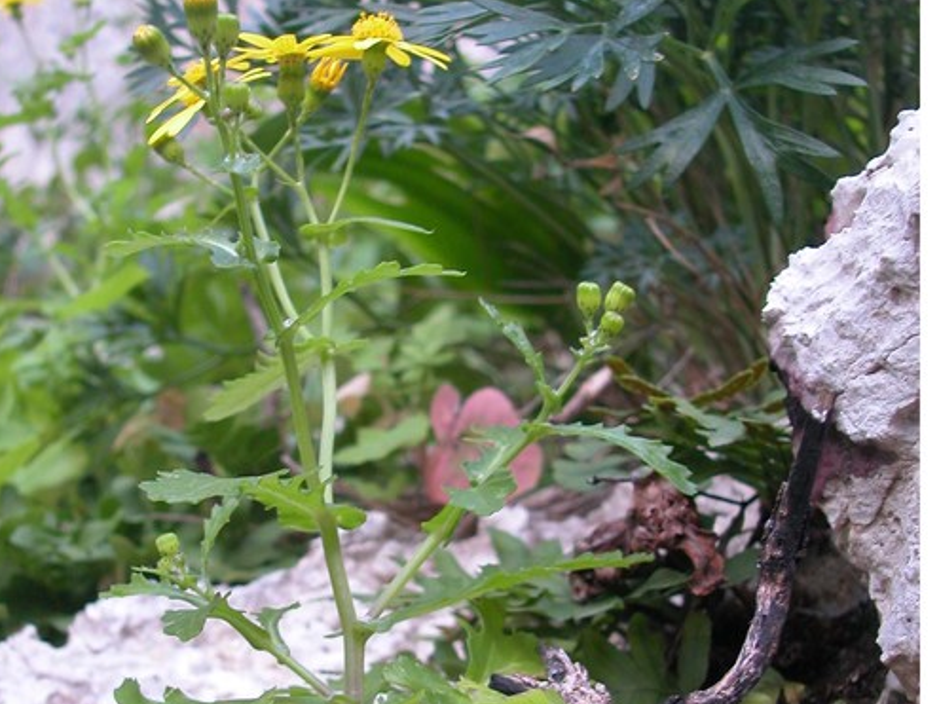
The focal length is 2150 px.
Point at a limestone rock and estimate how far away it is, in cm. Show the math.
Position in the image: (867, 380)
Edge pixels: (902, 112), (913, 699)
Size in pixels = √((913 − 902)² + (699 − 112)²) = 587 px
True size ≈ 11.2 cm
Depth = focal length × true size ÷ size in pixels = 2150 × 11.2 ÷ 587 = 41.0 cm
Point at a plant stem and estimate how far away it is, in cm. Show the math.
Position in the image: (490, 469)
Edge pixels: (368, 621), (598, 346)
Size in pixels = √((598 − 368)² + (621 − 346)²) = 359 px
True size ≈ 7.0 cm
Depth = focal length × true size ÷ size in pixels = 2150 × 7.0 ÷ 359 = 41.9 cm
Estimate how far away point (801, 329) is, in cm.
42.0
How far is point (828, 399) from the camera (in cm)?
42.0
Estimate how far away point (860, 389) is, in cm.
41.2
